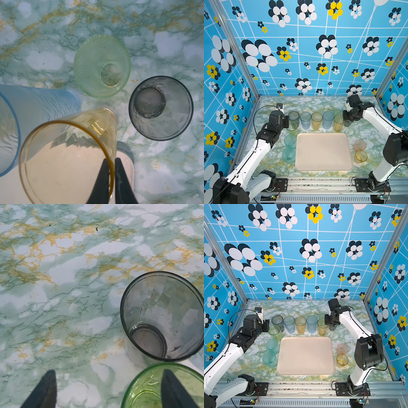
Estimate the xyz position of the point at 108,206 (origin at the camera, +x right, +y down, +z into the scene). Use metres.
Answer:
(0.016, -0.220, 0.444)

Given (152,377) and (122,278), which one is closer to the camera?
(152,377)

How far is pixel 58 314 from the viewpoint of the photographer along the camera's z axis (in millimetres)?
358

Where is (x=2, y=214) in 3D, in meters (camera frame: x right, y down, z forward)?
(-0.233, -0.201, 0.447)

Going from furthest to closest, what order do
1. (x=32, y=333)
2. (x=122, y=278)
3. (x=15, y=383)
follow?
(x=122, y=278) > (x=32, y=333) > (x=15, y=383)

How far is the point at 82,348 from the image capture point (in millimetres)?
337

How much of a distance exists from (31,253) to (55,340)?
0.177m

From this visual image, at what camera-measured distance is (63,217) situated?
43.6cm

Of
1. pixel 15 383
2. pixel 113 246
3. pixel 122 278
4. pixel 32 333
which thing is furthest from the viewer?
pixel 113 246

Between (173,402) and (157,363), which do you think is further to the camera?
(157,363)

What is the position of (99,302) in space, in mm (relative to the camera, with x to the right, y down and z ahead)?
(-3, -9, 362)

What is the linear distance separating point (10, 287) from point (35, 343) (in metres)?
0.115

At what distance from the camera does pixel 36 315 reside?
0.359 meters

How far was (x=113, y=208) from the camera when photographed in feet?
1.443

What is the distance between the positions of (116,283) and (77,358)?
0.449 ft

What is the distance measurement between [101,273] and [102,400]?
0.630ft

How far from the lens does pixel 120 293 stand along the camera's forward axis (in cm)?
36.6

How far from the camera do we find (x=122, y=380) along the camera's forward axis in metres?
0.320

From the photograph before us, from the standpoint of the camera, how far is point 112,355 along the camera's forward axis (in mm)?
332

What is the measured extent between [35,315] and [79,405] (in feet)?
0.484

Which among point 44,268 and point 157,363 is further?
point 44,268

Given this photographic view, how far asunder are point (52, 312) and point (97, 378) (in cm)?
12.4

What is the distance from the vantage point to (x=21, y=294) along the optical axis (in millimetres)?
374
